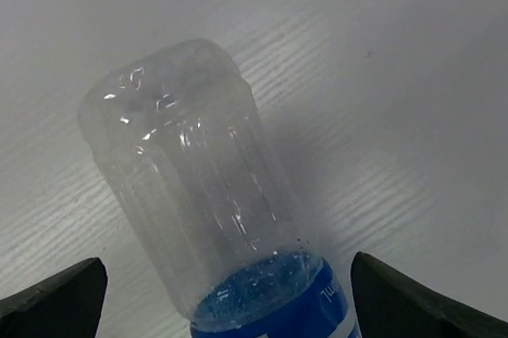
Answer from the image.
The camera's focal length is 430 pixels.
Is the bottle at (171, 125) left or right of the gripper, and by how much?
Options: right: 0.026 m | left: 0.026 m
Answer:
left: 0.026 m
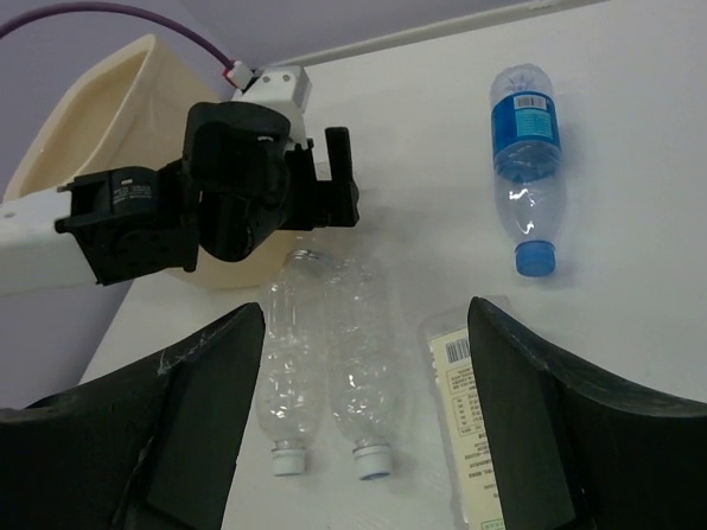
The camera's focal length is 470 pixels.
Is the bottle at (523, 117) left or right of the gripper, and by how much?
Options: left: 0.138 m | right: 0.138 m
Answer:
right: 0.138 m
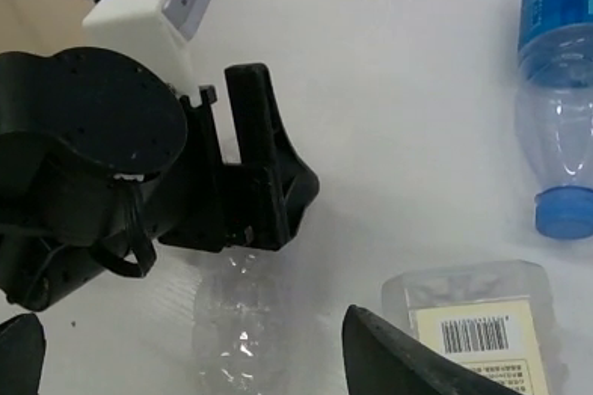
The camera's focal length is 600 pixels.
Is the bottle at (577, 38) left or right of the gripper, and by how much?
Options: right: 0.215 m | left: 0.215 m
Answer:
right: 0.215 m
